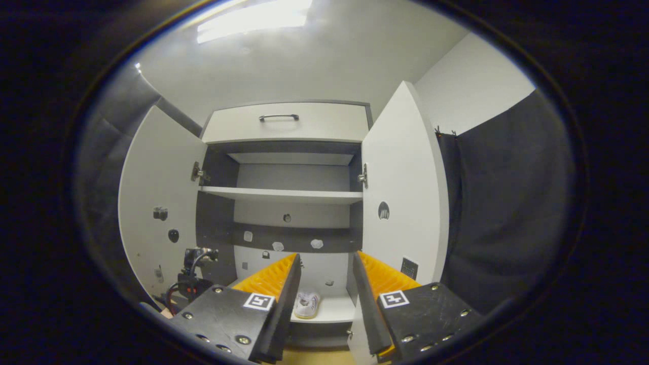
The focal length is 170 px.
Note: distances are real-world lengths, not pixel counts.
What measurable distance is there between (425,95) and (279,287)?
1960mm

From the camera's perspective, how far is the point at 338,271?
578 mm

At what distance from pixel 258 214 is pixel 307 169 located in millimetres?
296

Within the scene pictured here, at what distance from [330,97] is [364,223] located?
1872 millimetres

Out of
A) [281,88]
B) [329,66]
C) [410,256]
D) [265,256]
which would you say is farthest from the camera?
[281,88]

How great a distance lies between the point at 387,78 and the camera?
4.329 ft

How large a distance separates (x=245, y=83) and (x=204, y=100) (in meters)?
0.64

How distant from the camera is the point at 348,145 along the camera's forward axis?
42.8 cm

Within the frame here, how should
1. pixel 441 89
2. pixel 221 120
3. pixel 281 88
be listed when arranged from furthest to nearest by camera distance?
pixel 281 88 → pixel 441 89 → pixel 221 120

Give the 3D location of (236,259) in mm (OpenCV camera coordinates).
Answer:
(-395, 367, 568)

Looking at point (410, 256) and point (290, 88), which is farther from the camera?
point (290, 88)

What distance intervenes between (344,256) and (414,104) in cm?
62.1

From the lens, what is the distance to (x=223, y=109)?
41.9 cm

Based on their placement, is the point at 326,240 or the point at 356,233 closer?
the point at 356,233

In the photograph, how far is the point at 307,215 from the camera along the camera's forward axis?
2.087ft

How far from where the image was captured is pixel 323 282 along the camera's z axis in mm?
564

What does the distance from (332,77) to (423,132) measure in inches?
67.92

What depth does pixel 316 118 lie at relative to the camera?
420 mm

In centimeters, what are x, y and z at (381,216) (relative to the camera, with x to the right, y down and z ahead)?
(9.9, 6.0, 27.1)

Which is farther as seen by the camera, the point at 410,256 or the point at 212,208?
the point at 212,208

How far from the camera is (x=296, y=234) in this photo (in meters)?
0.61

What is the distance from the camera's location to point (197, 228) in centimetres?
35.4

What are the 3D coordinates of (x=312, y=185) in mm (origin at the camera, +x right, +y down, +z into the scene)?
(-52, -5, 650)
